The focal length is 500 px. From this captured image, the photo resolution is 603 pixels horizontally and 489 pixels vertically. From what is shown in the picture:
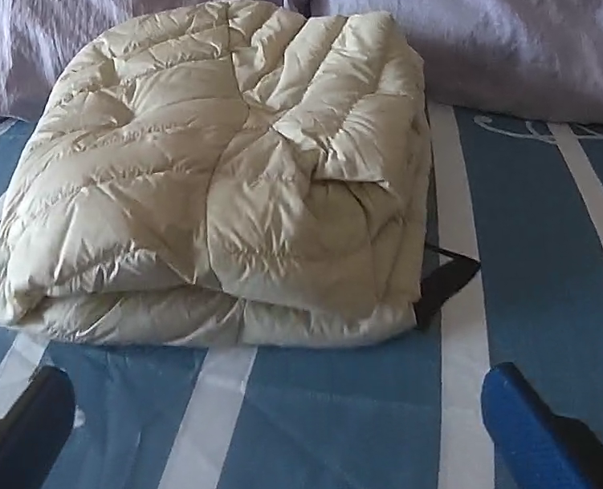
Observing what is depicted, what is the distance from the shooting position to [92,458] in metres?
0.220

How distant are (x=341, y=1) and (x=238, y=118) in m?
0.240

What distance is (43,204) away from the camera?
9.90 inches

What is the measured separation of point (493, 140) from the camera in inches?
17.39

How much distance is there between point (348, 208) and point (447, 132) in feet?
0.826

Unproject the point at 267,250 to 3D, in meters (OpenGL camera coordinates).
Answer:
(-0.016, -0.003, -0.230)

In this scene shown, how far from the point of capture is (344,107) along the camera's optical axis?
29.1cm

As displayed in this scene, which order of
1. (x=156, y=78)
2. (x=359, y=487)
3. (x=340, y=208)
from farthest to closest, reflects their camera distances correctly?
(x=156, y=78) → (x=340, y=208) → (x=359, y=487)

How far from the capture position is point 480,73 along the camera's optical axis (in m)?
0.444

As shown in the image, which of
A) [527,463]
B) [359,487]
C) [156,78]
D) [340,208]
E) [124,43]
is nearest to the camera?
[527,463]

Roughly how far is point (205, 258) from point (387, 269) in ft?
0.307

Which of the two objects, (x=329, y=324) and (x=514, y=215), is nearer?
(x=329, y=324)

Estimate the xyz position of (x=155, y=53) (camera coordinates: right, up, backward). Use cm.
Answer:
(-11.3, 14.9, -35.3)

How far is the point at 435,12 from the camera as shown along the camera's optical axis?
0.415m

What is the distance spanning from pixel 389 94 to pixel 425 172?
2.27 inches

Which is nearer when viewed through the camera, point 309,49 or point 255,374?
point 255,374

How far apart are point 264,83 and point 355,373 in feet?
0.668

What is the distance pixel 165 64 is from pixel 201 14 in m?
0.066

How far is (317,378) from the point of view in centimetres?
25.8

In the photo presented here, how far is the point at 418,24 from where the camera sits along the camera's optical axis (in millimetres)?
427

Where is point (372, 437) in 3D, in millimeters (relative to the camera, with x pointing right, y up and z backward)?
(36, -95, -230)

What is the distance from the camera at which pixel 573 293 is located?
291 mm

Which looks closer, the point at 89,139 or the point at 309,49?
the point at 89,139
